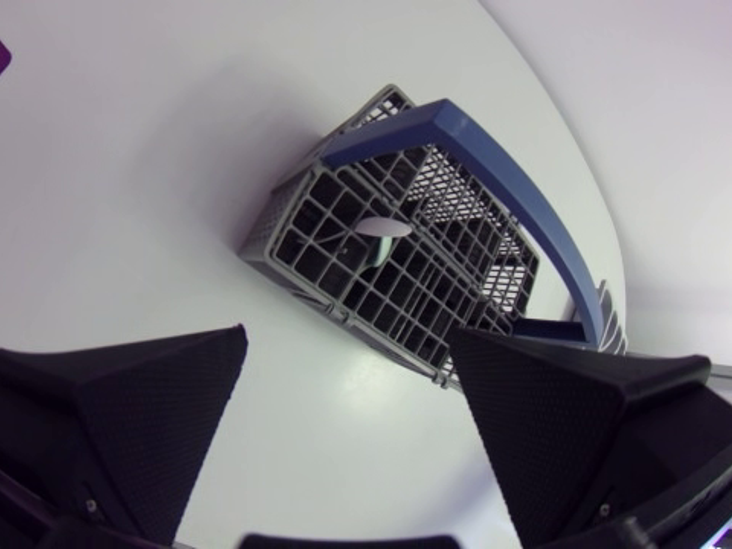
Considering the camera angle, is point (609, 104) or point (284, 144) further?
point (609, 104)

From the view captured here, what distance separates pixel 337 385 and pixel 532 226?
0.849 ft

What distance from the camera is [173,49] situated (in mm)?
232

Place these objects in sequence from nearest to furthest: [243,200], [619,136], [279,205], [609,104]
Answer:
1. [279,205]
2. [243,200]
3. [609,104]
4. [619,136]

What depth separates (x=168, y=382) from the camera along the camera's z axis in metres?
0.063

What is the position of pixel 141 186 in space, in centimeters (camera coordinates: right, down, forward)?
(-18.5, -7.0, 23.5)

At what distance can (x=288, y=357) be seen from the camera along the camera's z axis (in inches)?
12.20

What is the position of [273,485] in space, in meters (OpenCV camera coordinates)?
(-0.093, 0.224, 0.306)

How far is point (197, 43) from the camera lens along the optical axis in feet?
0.796

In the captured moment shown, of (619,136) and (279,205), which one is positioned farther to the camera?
(619,136)

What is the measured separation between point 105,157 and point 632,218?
3.281ft

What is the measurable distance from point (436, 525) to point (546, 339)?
399 millimetres

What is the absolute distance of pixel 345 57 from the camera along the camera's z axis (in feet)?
1.055

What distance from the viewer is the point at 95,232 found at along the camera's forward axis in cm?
21.7

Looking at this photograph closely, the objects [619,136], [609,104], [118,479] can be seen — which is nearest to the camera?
[118,479]

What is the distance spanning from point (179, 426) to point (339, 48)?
377mm

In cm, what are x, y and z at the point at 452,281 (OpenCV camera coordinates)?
(6.1, 0.5, 24.1)

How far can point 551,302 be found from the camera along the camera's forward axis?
0.536 m

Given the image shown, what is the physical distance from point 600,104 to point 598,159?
0.146 meters

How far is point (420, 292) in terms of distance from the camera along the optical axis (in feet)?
0.779

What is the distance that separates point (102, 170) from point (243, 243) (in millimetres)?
143

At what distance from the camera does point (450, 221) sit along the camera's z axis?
23.9cm

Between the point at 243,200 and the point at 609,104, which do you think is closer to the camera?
the point at 243,200
